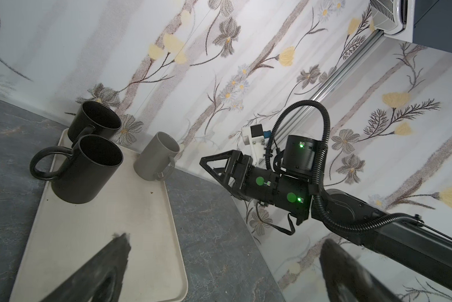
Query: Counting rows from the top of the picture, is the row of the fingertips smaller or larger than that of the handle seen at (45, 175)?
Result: larger
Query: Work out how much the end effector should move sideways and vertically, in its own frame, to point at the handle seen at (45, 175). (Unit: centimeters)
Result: left: 30.3 centimeters / down: 11.8 centimeters
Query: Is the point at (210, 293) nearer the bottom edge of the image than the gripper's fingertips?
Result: yes
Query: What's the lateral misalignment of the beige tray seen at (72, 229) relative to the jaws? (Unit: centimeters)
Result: left: 25.1 centimeters
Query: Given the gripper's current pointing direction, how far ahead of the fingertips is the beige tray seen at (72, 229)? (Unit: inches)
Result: 6.5 inches
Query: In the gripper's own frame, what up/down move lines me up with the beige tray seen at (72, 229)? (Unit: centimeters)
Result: down: 18.8 centimeters
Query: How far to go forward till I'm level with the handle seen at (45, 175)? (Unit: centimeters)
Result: 20.9 centimeters
